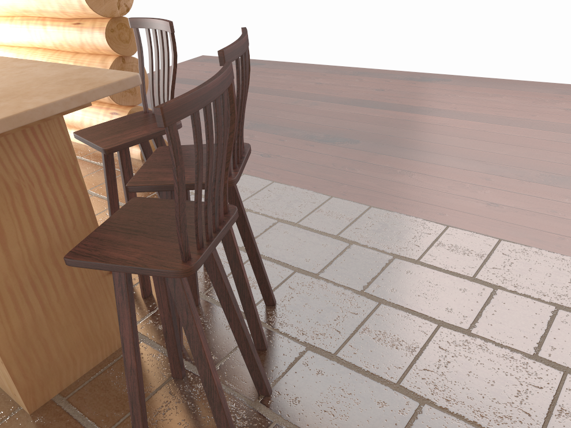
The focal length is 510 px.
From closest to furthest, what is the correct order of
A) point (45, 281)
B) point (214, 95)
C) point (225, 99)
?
point (214, 95)
point (225, 99)
point (45, 281)

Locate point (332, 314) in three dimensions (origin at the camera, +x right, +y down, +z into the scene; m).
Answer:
(0.23, 0.48, 2.45)

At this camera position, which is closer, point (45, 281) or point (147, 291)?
point (45, 281)

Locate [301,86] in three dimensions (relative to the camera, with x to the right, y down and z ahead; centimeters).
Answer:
(19, -148, 594)

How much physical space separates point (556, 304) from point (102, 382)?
207 centimetres

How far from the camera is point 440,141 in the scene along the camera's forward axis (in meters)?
4.14

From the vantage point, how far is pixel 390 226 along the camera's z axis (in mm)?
3094

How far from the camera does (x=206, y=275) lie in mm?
2841

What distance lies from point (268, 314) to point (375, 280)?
590 mm

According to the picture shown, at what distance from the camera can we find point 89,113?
14.8 feet

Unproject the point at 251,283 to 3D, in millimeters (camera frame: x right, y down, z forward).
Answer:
(-183, 372, 2731)

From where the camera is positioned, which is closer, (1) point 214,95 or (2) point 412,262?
(1) point 214,95

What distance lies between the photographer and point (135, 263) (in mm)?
1444

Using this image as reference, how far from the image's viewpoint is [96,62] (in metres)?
4.11

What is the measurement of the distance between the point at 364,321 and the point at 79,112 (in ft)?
11.3

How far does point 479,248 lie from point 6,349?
231 centimetres

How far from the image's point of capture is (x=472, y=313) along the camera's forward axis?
7.77 feet

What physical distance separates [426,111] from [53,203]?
12.1 feet

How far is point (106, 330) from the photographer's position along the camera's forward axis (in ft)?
7.59

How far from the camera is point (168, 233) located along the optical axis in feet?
5.17

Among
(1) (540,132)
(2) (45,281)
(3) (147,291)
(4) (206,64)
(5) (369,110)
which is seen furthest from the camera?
(4) (206,64)

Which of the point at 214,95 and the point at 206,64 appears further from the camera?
the point at 206,64

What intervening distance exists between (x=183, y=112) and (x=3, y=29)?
4580mm
